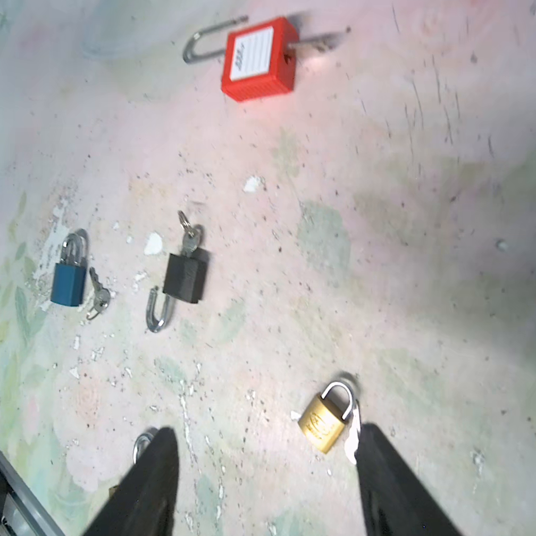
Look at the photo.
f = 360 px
left or right the small brass padlock near (325,421)	Right
the small brass padlock near (325,421) depth value	188 mm
